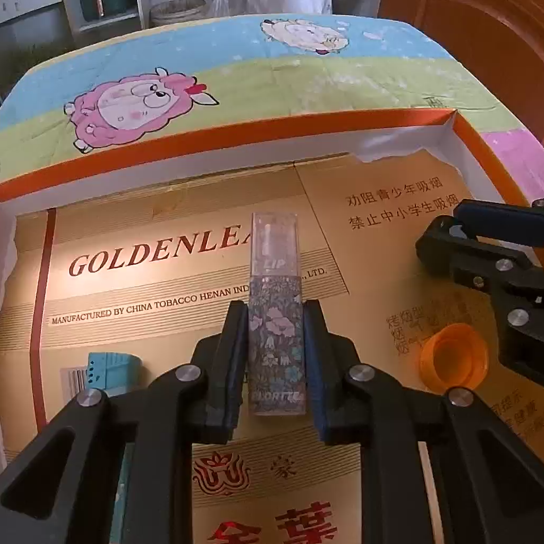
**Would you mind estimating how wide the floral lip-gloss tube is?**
Approximately 1.9 centimeters.

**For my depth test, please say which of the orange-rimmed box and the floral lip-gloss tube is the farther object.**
The orange-rimmed box.

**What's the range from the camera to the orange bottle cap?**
Approximately 11.5 centimeters.

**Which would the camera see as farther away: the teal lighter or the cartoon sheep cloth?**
The cartoon sheep cloth.

